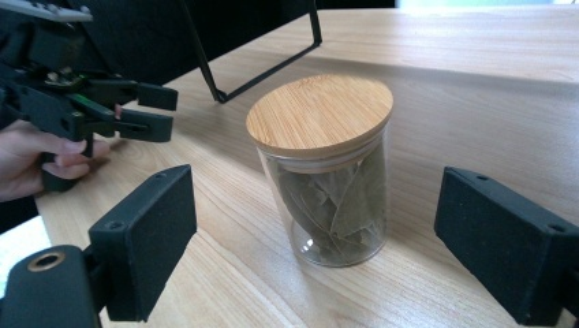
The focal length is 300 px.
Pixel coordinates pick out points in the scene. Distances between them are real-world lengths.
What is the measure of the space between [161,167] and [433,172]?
0.784 ft

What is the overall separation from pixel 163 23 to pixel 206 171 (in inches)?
42.69

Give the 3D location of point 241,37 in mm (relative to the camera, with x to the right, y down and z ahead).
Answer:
(-219, -581, 1368)

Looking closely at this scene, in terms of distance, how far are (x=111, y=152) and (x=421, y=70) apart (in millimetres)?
359

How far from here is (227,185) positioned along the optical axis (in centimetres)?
24.5

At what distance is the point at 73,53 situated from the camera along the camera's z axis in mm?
245

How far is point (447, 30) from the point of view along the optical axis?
39.9 cm

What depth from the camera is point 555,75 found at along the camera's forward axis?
262 mm

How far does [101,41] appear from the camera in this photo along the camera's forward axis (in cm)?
100.5

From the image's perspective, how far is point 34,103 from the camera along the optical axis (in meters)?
0.220

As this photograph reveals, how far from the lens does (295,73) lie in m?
0.398

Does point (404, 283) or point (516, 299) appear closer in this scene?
point (516, 299)

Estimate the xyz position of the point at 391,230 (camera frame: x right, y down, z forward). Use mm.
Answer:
(61, 40, 176)

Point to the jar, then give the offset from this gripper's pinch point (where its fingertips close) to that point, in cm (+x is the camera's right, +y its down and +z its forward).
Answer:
(328,170), offset (0.8, -0.4, 1.0)

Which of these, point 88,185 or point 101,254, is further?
point 88,185

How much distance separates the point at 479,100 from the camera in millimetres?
257

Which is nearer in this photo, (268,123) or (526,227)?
(526,227)

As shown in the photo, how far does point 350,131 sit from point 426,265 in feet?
0.297
